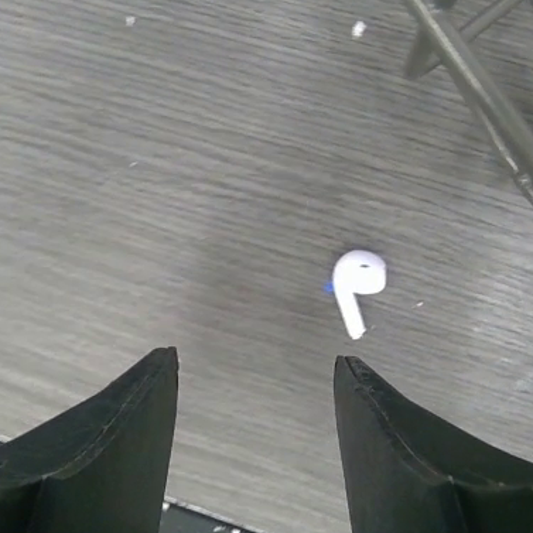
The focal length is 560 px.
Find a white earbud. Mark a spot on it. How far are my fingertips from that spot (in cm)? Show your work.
Where the fingertips would meet: pixel (253, 371), depth: about 14.9 cm
White earbud: pixel (361, 270), depth: about 18.8 cm
Ahead = object depth - fingertip depth = 18.8 - 14.9 = 3.9 cm
Right of the fingertips: about 3.6 cm
Down from the fingertips: about -2.9 cm
Total distance = sqrt(ahead^2 + right^2 + down^2) = sqrt(3.9^2 + 3.6^2 + (-2.9)^2) = 6.0 cm
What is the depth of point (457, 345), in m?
0.197
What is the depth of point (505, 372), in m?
0.196
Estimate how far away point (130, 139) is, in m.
0.201
